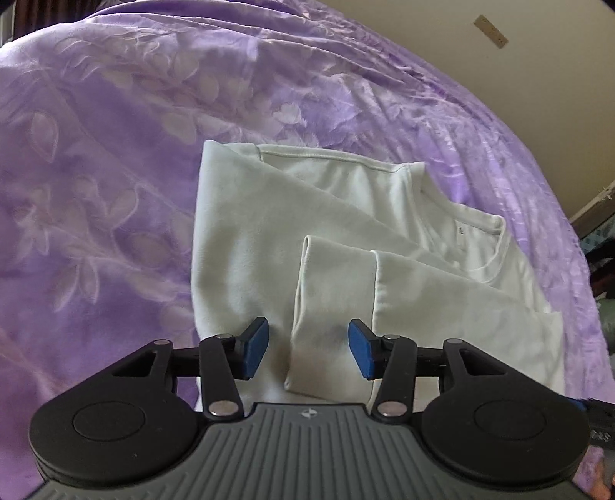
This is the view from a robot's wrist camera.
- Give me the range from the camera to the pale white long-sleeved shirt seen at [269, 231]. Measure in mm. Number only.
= 178
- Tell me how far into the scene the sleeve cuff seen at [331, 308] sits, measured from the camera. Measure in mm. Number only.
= 161
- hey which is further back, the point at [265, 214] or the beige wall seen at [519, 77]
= beige wall seen at [519, 77]
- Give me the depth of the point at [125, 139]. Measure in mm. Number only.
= 162
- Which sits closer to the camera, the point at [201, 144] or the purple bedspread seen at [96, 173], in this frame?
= purple bedspread seen at [96, 173]
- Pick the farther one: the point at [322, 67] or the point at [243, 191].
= point at [322, 67]
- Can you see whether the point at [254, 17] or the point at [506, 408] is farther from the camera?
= point at [254, 17]
